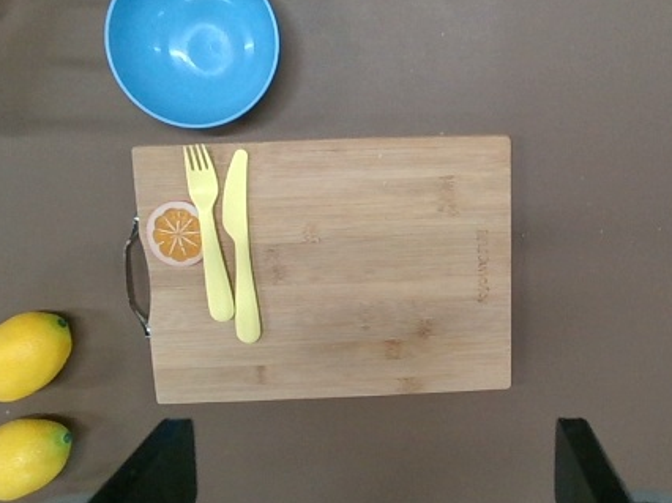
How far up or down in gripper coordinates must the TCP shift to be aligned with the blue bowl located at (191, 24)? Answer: The gripper should go 17.9 centimetres up.
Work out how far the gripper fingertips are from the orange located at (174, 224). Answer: About 41.9 centimetres straight-line.
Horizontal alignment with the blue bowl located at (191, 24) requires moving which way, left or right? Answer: Left, I think.
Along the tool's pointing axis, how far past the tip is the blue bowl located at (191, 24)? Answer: Around 36.1 centimetres forward.
